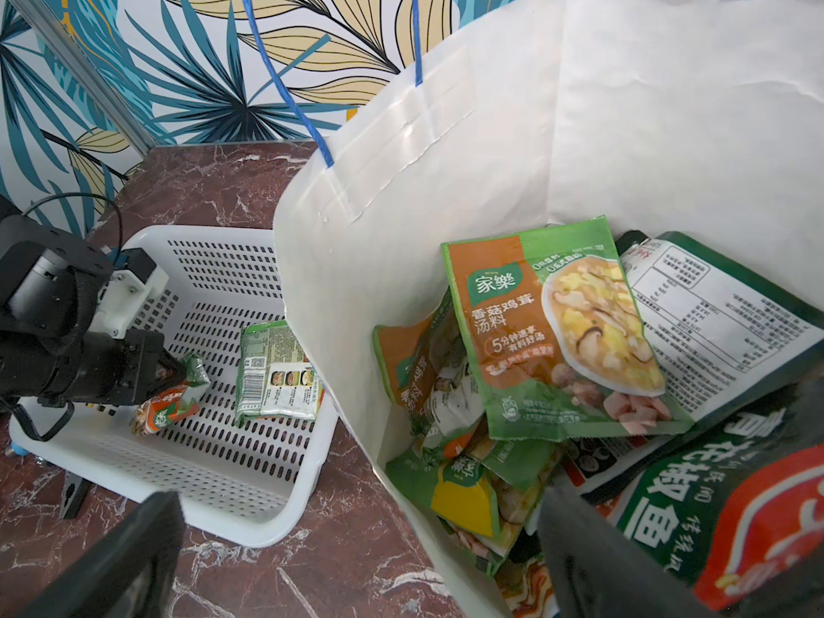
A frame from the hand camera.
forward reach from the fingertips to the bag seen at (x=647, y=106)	20.7 cm
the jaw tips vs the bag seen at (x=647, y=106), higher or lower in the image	Lower
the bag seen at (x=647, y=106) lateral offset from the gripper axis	Right 18.4 cm
